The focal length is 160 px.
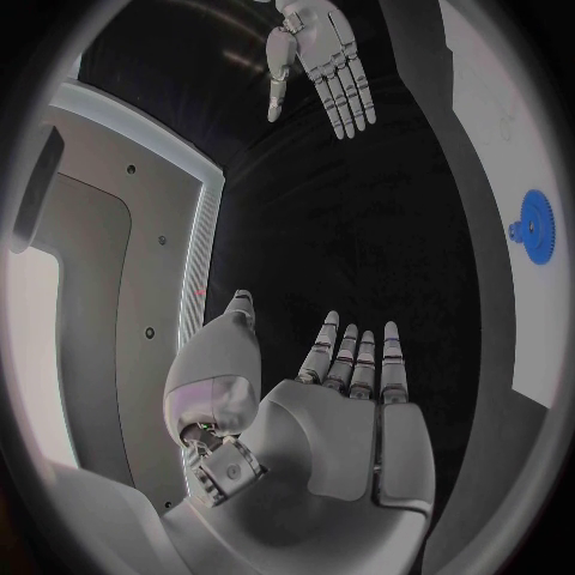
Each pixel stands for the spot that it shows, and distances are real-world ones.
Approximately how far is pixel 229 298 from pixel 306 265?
2.092 feet

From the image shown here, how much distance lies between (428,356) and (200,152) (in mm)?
1783

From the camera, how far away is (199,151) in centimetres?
107.7

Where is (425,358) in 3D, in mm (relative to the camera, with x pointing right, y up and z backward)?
(406, -167, -367)

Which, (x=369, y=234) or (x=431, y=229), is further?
(x=369, y=234)

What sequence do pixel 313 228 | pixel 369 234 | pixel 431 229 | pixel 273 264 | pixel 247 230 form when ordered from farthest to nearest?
pixel 247 230 → pixel 273 264 → pixel 313 228 → pixel 369 234 → pixel 431 229

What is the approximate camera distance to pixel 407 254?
45.2 cm

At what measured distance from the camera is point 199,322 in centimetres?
130.7

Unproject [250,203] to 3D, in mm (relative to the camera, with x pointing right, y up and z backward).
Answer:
(-263, 462, -1005)

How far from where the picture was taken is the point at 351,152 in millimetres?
593

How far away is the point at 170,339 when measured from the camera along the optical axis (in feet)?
3.646

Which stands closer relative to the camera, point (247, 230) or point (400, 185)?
point (400, 185)

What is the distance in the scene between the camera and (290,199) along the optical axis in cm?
78.9

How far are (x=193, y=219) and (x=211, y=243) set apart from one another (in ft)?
0.781

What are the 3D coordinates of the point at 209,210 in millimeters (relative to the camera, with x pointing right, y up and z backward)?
(-726, 566, -1276)

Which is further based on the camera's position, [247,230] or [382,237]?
[247,230]

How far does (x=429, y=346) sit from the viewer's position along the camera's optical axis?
36.5 centimetres

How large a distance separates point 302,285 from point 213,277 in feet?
2.867

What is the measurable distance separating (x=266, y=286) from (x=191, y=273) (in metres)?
0.803

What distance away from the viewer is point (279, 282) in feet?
2.625

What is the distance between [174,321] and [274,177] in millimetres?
1182

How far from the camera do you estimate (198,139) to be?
3.250ft

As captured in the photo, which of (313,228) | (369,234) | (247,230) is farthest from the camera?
(247,230)
